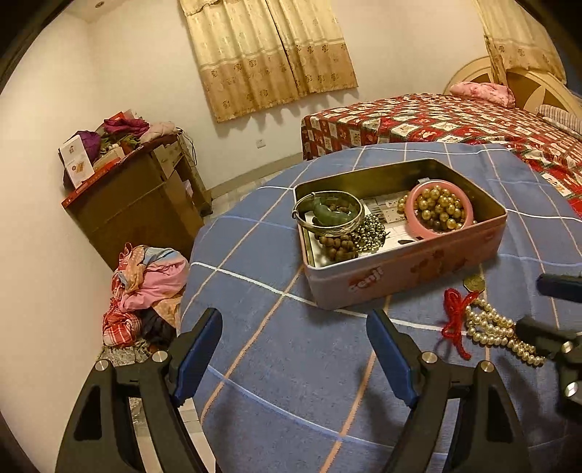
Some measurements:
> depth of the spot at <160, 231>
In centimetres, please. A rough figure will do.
Approximately 100 centimetres.
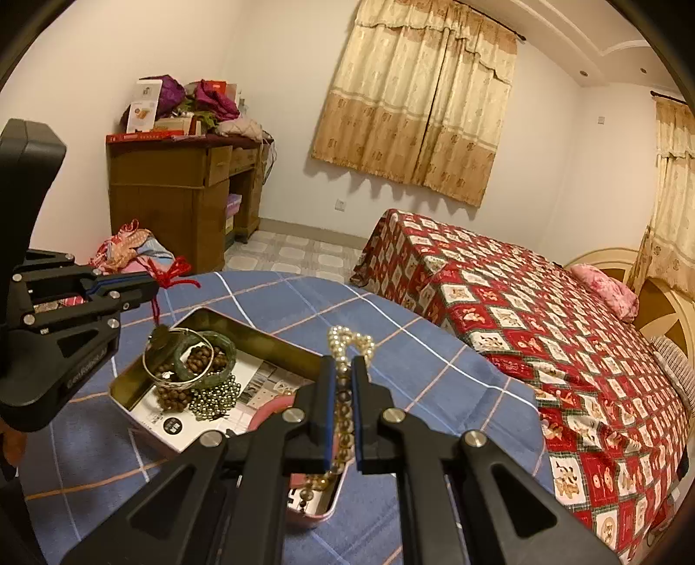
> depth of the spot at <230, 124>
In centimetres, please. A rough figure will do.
Approximately 115 centimetres.
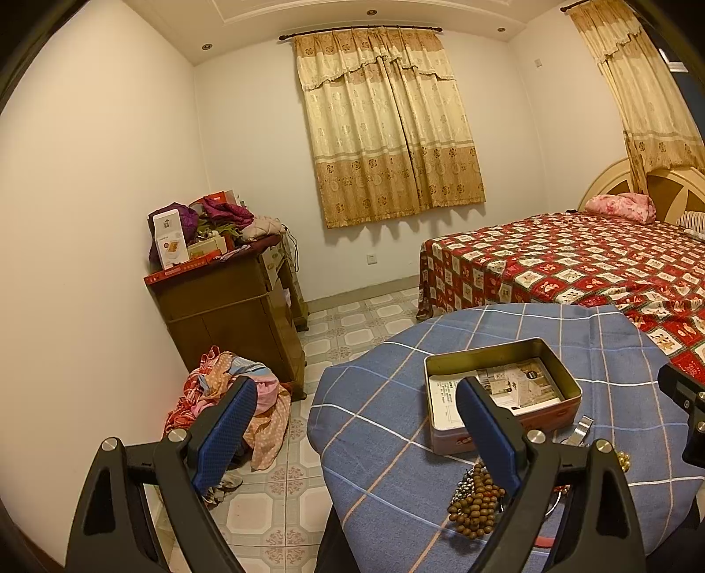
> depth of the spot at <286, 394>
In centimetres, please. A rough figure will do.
Approximately 120 centimetres.
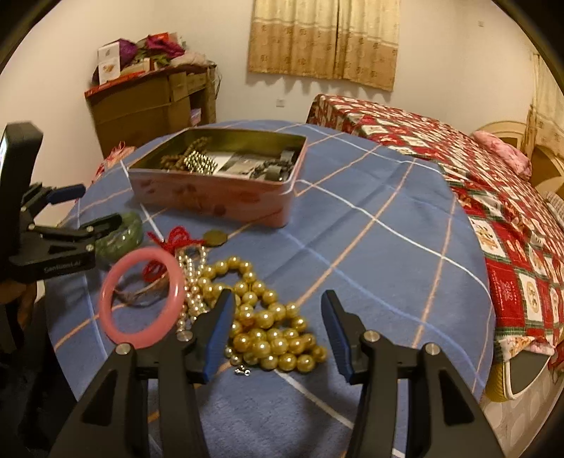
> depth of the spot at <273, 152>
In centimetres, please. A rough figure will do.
Approximately 31 centimetres.
